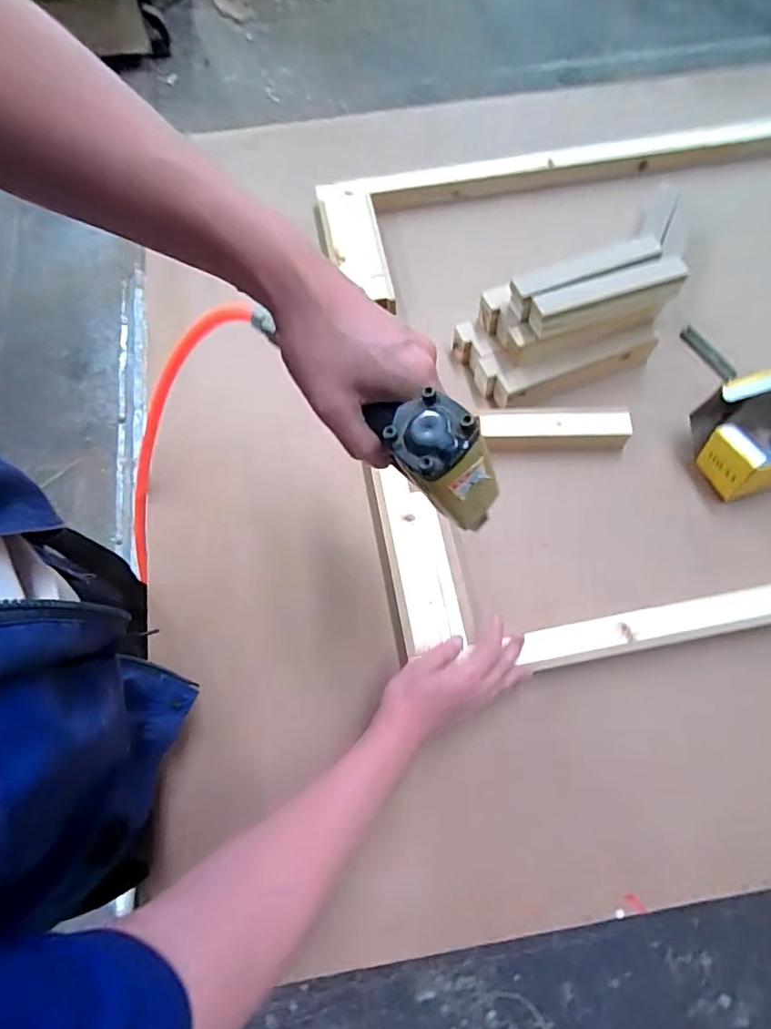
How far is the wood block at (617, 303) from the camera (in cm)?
60.6
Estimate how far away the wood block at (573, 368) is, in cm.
65.8
